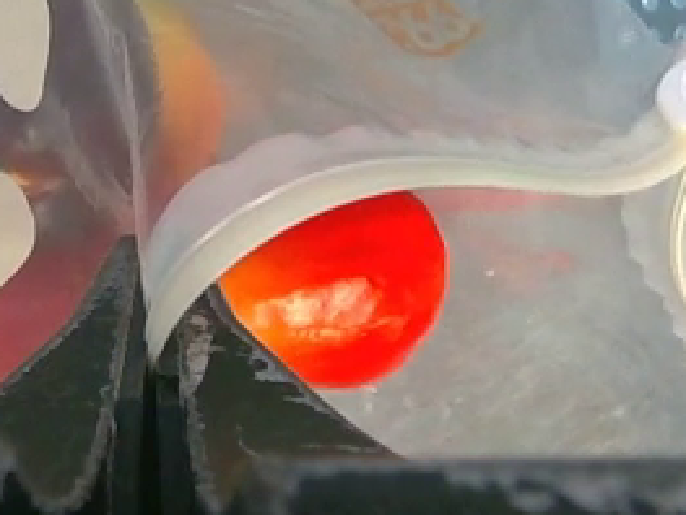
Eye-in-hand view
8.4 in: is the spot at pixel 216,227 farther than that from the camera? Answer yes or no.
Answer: no
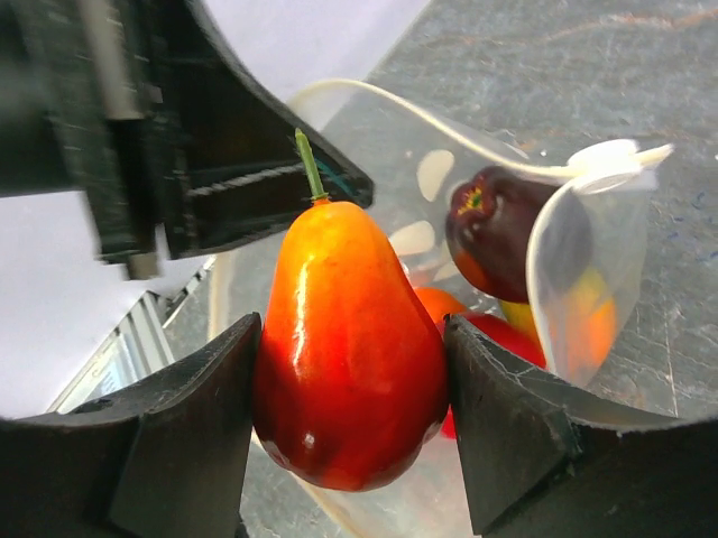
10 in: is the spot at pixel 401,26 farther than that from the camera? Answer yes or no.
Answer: yes
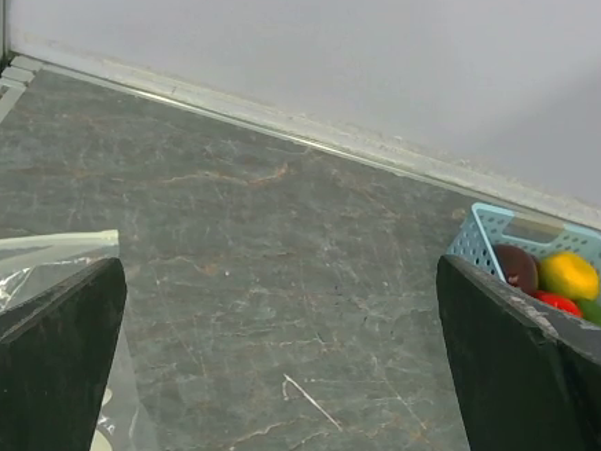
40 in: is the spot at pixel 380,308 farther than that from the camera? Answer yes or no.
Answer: no
